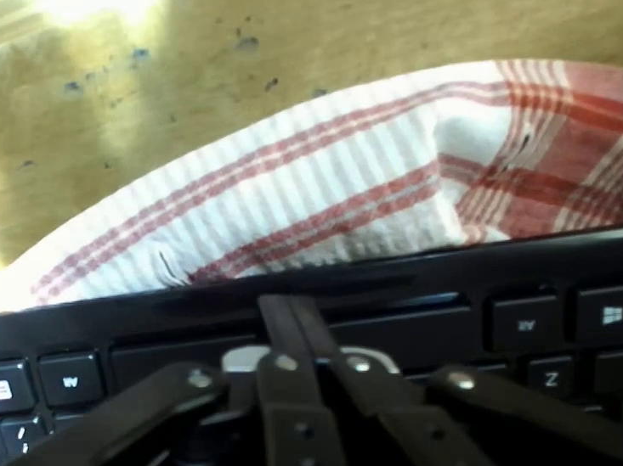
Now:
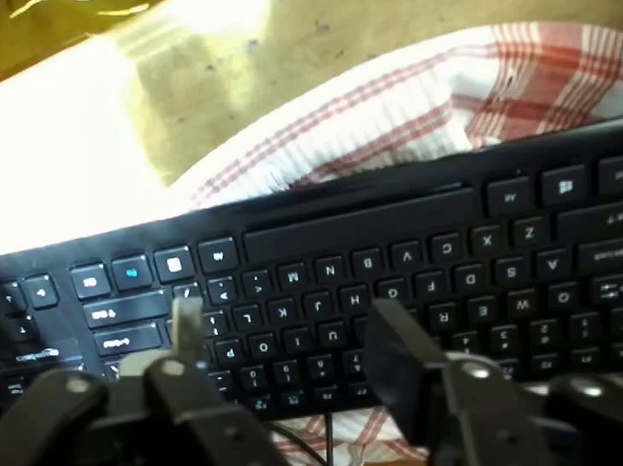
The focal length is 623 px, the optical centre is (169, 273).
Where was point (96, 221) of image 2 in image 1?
out of view
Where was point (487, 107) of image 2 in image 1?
[488, 178]
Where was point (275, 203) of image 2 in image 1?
[166, 302]
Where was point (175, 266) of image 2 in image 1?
[2, 392]
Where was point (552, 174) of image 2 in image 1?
[592, 295]
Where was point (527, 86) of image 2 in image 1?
[548, 151]
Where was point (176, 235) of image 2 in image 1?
[8, 343]
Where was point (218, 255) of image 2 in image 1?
[69, 381]
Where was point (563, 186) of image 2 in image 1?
[608, 314]
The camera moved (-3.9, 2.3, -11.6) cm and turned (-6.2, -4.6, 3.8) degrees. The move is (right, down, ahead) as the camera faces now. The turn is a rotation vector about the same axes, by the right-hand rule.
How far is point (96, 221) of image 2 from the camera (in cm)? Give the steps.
Same point in image 1: out of view, so can't triangulate
Estimated depth ≈ 35.0 cm
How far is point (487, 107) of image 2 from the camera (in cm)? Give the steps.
Same point in image 1: (488, 178)
Lens distortion: small
With the camera's turn undone = (488, 178) rotated by (6.2, 4.6, -3.8) degrees = (553, 77)
Parallax in x = 553 - 487 = 66 px
Pixels from centre = 553 - 169 = 384 px
Depth = (focal length × move right - pixels from centre × move ahead) / parallax = (623 × (-3.9) - 384 × (-11.6)) / 66 = (-2429.7 - (-4454.4)) / 66 = 2024.7 / 66 = 30.7 cm
